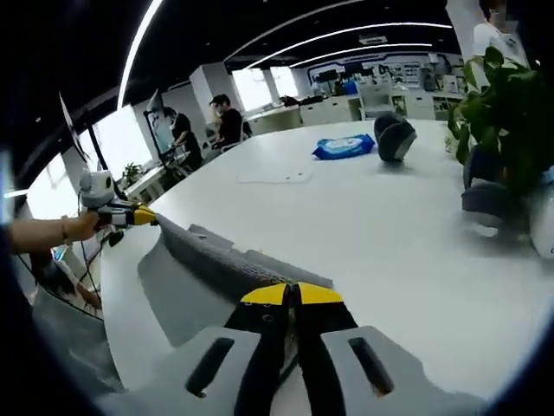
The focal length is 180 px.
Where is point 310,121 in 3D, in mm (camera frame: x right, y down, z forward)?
(354, -1240, 2638)

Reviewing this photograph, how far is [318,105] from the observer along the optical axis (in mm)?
2433

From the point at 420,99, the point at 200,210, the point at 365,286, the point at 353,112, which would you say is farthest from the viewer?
the point at 353,112

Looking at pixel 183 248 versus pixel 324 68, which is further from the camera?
pixel 324 68

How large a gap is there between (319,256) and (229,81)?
5103 millimetres

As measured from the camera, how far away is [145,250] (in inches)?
14.50

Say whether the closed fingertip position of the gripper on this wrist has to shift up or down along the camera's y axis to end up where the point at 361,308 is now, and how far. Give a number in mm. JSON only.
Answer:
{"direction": "down", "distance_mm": 57}

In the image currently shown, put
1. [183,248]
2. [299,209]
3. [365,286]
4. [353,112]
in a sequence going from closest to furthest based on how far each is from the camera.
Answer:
[365,286] < [183,248] < [299,209] < [353,112]

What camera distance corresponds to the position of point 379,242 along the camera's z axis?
8.68 inches

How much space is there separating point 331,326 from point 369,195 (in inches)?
11.36

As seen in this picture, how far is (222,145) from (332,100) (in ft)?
5.546

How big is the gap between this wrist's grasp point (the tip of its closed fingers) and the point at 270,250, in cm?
14.6

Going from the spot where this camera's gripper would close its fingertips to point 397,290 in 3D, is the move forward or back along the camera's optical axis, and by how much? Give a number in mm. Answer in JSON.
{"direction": "forward", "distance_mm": 28}

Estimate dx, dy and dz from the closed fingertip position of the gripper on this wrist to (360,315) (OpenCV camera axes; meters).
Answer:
(0.064, 0.061, 0.023)

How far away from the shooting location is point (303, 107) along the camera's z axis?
2.570 meters

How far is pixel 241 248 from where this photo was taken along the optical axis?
290 mm

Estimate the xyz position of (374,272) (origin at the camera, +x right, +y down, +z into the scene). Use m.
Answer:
(0.102, 0.084, 0.187)

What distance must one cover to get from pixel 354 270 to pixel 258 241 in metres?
0.161

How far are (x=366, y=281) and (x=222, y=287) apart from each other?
181 millimetres

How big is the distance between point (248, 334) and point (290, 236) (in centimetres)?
23.1

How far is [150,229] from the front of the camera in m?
0.474

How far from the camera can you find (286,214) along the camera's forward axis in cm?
33.7

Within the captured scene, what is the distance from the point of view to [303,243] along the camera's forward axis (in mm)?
263

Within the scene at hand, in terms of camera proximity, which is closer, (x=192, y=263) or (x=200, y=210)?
(x=192, y=263)

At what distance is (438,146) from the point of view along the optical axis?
0.384m

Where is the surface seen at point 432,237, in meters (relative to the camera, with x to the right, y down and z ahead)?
(0.199, 0.050, 0.189)
